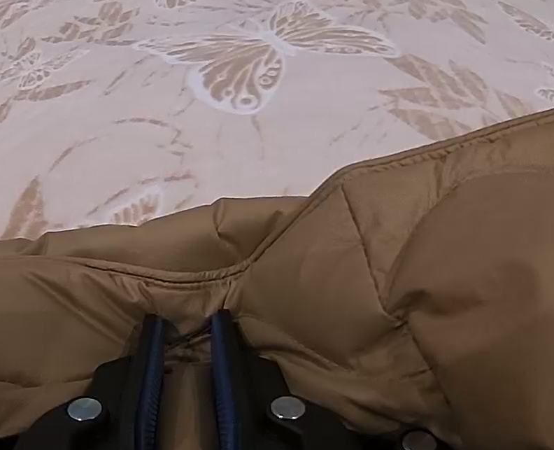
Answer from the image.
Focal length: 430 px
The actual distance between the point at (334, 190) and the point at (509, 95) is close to 18.3cm.
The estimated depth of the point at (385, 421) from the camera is 8.7cm.
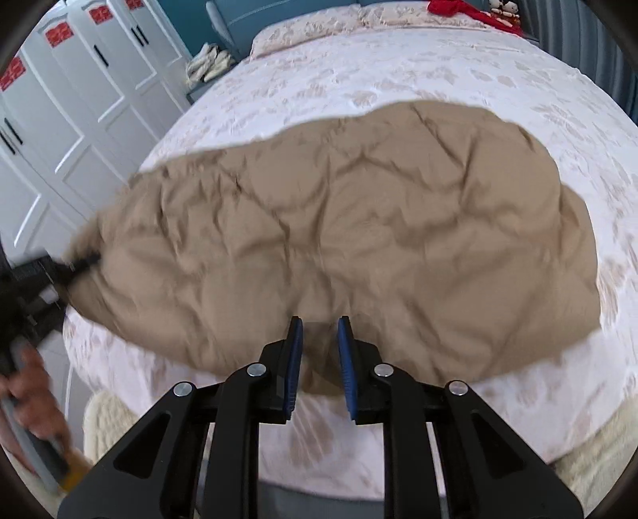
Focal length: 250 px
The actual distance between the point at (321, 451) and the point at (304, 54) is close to 112.7cm.
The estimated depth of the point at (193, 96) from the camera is 139.6cm.
